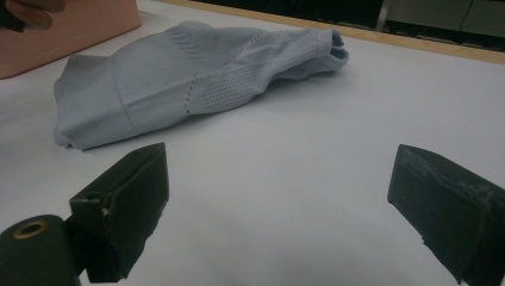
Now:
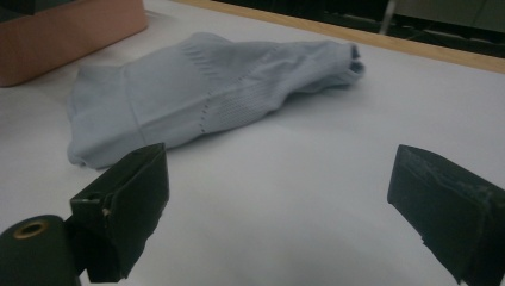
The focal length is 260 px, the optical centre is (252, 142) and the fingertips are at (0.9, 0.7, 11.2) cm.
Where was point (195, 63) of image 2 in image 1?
[181, 48]
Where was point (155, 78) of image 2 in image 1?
[141, 60]
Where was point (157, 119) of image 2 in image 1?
[142, 99]
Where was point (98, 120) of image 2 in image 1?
[84, 101]
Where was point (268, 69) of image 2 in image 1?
[252, 54]
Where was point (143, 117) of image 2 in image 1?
[128, 97]
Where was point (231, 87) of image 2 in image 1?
[216, 71]
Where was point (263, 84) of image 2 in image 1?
[248, 68]
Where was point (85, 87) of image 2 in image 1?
[73, 72]
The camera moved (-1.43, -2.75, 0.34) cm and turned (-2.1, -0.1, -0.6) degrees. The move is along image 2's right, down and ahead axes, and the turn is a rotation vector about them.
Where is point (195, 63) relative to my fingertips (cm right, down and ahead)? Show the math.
In image 1: (181, 48)
Lens distortion: small
Corrected for the turn = (181, 48) rotated by (2.1, 0.1, 0.6) degrees = (182, 36)
Disparity in y = 36 - 63 = -27 px
Pixels from centre = 36 - 142 = -106 px
Depth = (focal length * move down - pixels from centre * move ahead) / disparity = (260 * (-2.75) - (-106) * 0.34) / (-27) = (-715 - (-36.04)) / (-27) = -678.96 / (-27) = 25.1 cm
Right of the camera = (x - centre x) * depth / focal length = (195 - 252) * 25.1 / 260 = -5.5 cm
Down from the camera = (y - centre y) * depth / focal length = (63 - 142) * 25.1 / 260 = -7.6 cm
From the fingertips = (right, down, depth) - fingertips = (-5.5, -7.6, 25.1) - (0.9, 0.7, 11.2) = (-6.4, -8.3, 13.9) cm
Is that point where the fingertips would close? no
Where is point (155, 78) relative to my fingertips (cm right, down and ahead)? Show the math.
In image 1: (141, 60)
Lens distortion: small
Corrected for the turn = (141, 60) rotated by (2.1, 0.1, 0.6) degrees = (141, 48)
Disparity in y = 48 - 78 = -30 px
Pixels from centre = 48 - 142 = -94 px
Depth = (focal length * move down - pixels from centre * move ahead) / disparity = (260 * (-2.75) - (-94) * 0.34) / (-30) = (-715 - (-31.96)) / (-30) = -683.04 / (-30) = 22.8 cm
Right of the camera = (x - centre x) * depth / focal length = (155 - 252) * 22.8 / 260 = -8.5 cm
Down from the camera = (y - centre y) * depth / focal length = (78 - 142) * 22.8 / 260 = -5.6 cm
From the fingertips = (right, down, depth) - fingertips = (-8.5, -5.6, 22.8) - (0.9, 0.7, 11.2) = (-9.4, -6.3, 11.6) cm
Is that point where the fingertips would close? no
